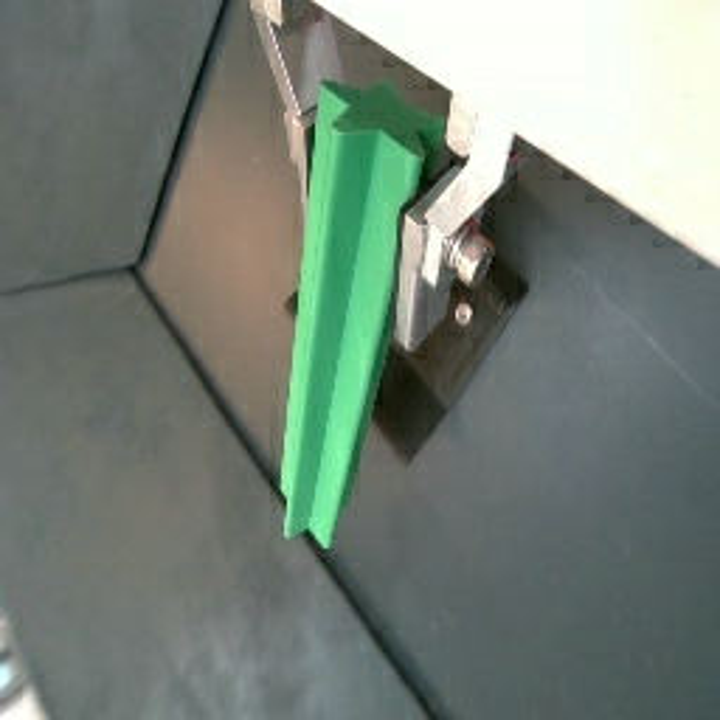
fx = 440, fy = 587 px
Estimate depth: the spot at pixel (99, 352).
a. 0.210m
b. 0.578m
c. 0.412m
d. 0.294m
c.
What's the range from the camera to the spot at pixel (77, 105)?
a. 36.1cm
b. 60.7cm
a.
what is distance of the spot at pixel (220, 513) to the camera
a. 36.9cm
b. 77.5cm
a.
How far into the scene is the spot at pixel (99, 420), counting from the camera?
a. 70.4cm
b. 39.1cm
b.
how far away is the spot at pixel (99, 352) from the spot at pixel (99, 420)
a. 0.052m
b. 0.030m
a.
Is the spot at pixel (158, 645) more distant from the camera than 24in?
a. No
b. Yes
a.
